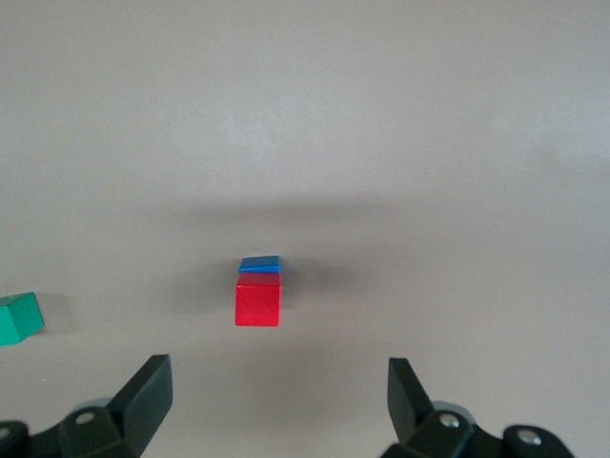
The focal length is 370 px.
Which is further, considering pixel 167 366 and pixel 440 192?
pixel 440 192

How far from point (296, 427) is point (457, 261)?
1.106ft

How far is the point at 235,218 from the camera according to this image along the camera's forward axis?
1.582ft

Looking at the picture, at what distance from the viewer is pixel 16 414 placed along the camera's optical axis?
50.5cm

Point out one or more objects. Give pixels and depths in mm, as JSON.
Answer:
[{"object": "blue block", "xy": [259, 263], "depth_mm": 462}, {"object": "red block", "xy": [257, 300], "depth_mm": 403}]

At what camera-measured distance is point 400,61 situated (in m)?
0.463

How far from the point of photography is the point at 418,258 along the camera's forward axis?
51.2 cm

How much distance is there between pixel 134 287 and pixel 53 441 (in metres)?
0.416

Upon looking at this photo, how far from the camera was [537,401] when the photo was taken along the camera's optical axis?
0.570 metres

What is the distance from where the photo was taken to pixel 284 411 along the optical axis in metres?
0.538

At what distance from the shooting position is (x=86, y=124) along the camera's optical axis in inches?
17.58

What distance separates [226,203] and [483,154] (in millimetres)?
349

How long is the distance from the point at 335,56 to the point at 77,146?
0.337 metres

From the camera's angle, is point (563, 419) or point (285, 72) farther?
point (563, 419)

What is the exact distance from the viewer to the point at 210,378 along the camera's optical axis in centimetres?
51.9

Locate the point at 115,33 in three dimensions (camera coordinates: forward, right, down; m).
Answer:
(0.431, -0.226, -0.232)

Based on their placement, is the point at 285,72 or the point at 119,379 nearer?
the point at 285,72

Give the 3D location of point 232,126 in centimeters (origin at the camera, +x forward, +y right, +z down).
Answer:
(46.1, -9.4, -13.0)
